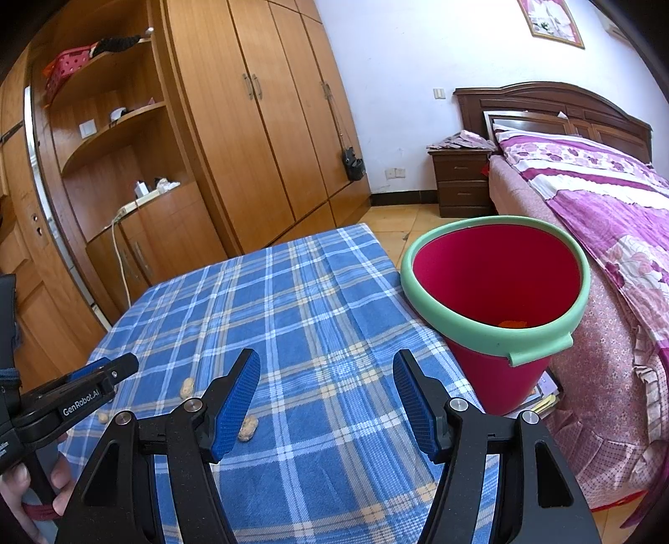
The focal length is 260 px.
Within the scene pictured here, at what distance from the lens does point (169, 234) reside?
2.688ft

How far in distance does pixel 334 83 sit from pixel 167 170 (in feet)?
4.898

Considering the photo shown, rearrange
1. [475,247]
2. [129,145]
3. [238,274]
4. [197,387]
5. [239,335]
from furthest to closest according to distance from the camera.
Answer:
[129,145] → [238,274] → [475,247] → [239,335] → [197,387]

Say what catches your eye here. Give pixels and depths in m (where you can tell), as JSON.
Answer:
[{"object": "purple cover", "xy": [606, 201]}, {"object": "peanut", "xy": [247, 427]}, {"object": "nightstand", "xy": [460, 179], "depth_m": 1.546}]

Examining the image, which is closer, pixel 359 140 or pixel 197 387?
pixel 197 387

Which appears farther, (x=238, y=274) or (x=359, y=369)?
(x=238, y=274)

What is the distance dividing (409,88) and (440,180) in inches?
33.41

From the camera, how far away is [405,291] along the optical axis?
27.8 cm

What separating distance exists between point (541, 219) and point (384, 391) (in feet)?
2.556

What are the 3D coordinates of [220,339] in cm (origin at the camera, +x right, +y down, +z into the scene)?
(-14.2, 6.9, 31.5)

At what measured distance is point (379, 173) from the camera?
6.983 ft

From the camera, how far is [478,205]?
1.583 m

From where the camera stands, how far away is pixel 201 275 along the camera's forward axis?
52.2 centimetres

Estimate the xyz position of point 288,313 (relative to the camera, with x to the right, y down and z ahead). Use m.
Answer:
(-0.052, 0.034, 0.328)

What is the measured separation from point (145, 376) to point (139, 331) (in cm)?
15.5

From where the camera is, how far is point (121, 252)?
2.431 feet

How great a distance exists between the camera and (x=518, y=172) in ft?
3.160

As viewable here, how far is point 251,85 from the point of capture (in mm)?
917
